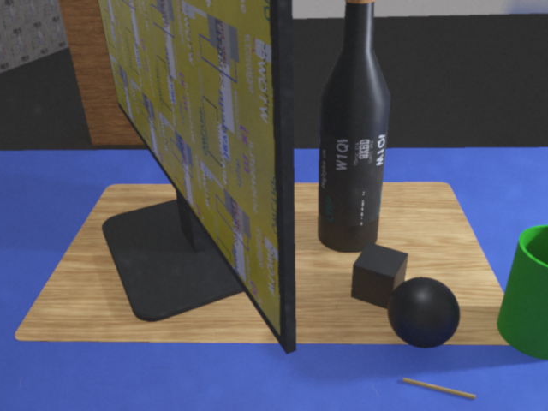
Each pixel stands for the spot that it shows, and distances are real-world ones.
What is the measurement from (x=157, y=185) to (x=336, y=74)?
1.191ft

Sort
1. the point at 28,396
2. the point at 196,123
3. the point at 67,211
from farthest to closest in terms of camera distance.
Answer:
the point at 67,211
the point at 28,396
the point at 196,123

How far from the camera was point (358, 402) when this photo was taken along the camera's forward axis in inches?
17.81

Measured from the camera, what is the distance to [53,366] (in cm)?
49.6

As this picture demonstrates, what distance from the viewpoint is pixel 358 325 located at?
0.529m

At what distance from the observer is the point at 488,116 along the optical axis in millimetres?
2684

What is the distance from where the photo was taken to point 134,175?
0.822 metres

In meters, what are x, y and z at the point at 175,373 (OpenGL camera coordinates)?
(-0.092, -0.157, -0.484)

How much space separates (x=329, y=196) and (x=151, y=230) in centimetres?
23.5

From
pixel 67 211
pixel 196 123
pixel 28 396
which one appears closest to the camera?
pixel 196 123

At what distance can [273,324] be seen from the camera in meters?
0.385

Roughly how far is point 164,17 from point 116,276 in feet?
1.015

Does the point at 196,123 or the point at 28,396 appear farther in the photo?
the point at 28,396

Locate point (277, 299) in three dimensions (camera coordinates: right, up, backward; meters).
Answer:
(0.003, -0.065, -0.362)

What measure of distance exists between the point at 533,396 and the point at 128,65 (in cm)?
56.7

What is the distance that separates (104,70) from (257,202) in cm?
220.2

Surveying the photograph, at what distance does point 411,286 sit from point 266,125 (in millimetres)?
255

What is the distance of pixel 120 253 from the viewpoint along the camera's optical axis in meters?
0.628

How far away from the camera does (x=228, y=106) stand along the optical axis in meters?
0.351

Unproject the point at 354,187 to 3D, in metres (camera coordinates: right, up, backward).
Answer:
(0.090, 0.020, -0.583)

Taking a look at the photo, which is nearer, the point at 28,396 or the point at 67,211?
the point at 28,396

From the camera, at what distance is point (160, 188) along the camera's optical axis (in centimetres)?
78.1
